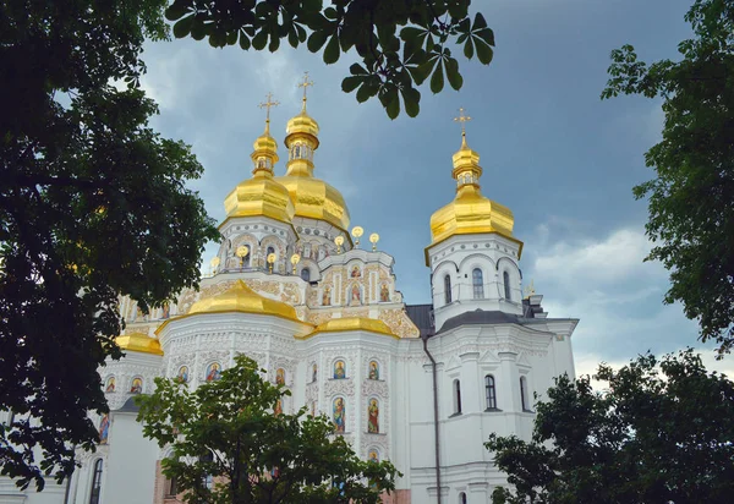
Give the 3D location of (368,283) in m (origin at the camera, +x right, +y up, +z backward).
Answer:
(0.08, -1.43, -30.17)

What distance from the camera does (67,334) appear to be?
8109 mm

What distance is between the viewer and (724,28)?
10.4 m

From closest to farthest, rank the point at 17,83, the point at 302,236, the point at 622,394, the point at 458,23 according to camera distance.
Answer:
1. the point at 458,23
2. the point at 17,83
3. the point at 622,394
4. the point at 302,236

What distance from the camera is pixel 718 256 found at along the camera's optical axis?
33.0 ft

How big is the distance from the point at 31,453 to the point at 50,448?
1.83 feet

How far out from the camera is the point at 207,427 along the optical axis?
1195 cm

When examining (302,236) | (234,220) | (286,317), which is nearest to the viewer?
(286,317)

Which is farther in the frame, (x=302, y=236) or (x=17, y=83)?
(x=302, y=236)

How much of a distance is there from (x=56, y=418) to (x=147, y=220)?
2.68 m

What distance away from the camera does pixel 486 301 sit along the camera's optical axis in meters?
29.3

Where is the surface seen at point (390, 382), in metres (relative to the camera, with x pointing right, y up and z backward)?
(0.99, -5.43, -27.45)

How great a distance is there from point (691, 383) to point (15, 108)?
1196 centimetres

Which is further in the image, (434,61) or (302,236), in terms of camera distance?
(302,236)

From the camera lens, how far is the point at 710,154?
9.73 meters

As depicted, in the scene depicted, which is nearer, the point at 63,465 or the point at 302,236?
the point at 63,465

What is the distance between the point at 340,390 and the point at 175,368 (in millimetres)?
6887

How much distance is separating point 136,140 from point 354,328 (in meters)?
18.8

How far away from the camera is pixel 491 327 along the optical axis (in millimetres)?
27047

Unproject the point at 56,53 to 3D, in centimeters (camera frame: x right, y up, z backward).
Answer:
(-350, 224, -744)

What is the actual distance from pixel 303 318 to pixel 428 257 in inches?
279

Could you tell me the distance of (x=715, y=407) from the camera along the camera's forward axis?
1177 cm

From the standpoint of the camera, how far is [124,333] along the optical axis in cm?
3155
